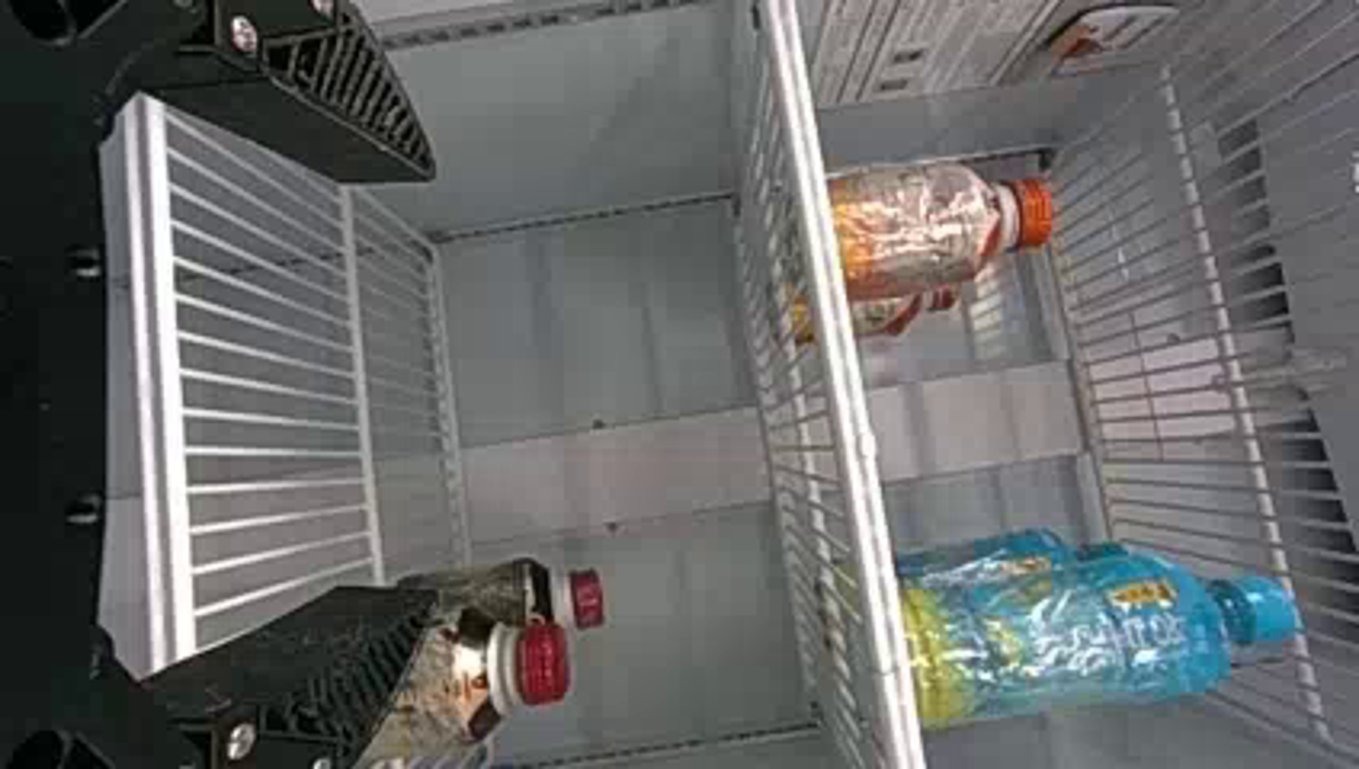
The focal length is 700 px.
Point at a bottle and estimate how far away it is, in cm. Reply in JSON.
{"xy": [1100, 632], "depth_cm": 32.0}
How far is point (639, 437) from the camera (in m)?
0.622
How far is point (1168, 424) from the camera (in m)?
0.563
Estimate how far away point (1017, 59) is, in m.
0.459
